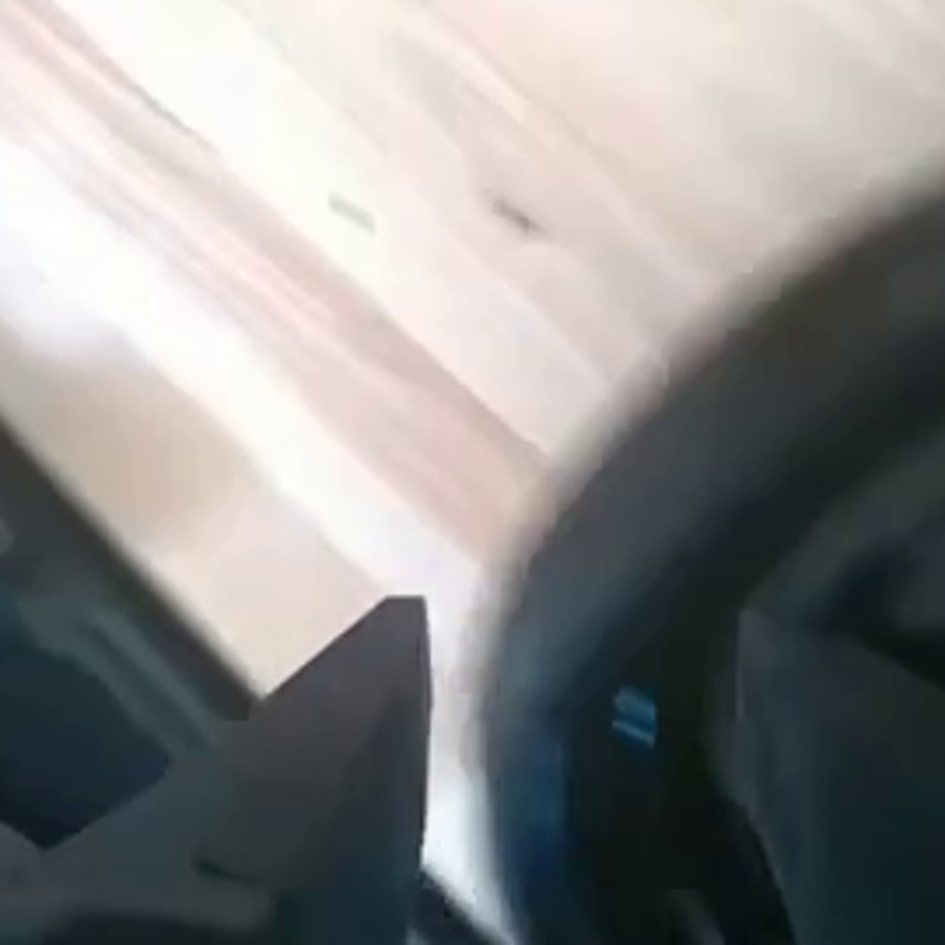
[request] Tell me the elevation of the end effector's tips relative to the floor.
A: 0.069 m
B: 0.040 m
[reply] A
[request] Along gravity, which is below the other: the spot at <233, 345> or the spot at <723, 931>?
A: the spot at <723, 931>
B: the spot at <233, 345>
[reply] B
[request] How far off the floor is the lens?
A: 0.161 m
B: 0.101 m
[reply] A
